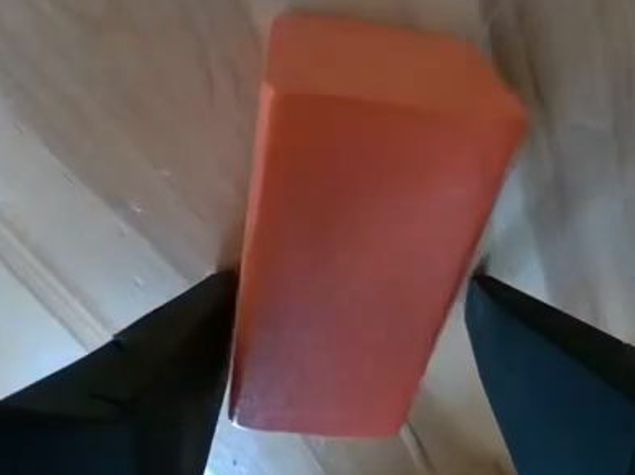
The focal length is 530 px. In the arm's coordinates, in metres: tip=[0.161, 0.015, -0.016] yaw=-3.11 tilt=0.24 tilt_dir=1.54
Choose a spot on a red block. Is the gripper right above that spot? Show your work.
Red block: at (367, 222)
Spot straight below the gripper: (361, 301)
Offset right in the image ≈ -0.003 m
Offset up in the image ≈ 0.035 m
Image right, in the arm's axes = (cos(yaw), sin(yaw)) = (cos(-3.11), sin(-3.11)) = (-1.000, -0.032)
Image up, in the arm's axes = (-sin(yaw), cos(yaw)) = (0.032, -1.000)
Move = offset right × image right + offset up × image up = -0.003 × (-1.000, -0.032) + 0.035 × (0.032, -1.000) = (0.004, -0.035) m
New position = tip + move = (0.161, 0.015) + (0.004, -0.035) = (0.165, -0.020) m
Distance to move = √(0.004² + (-0.035)²) = 0.035 m
Lined up (within 0.02 m)? 0.035 ≥ 0.02, so no
